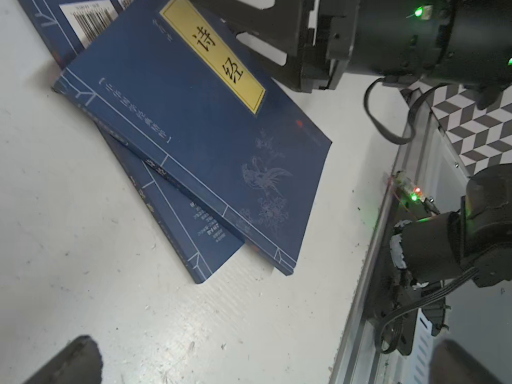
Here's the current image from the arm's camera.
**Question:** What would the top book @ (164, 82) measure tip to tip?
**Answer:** 20.4 centimeters end to end.

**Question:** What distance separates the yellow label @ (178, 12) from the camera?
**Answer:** Around 26.0 centimeters.

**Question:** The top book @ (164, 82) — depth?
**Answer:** Looks like 23.9 centimeters.

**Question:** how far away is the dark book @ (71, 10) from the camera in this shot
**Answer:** 22.8 centimeters.

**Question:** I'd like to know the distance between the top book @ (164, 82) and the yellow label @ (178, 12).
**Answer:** Looks like 5.8 centimeters.

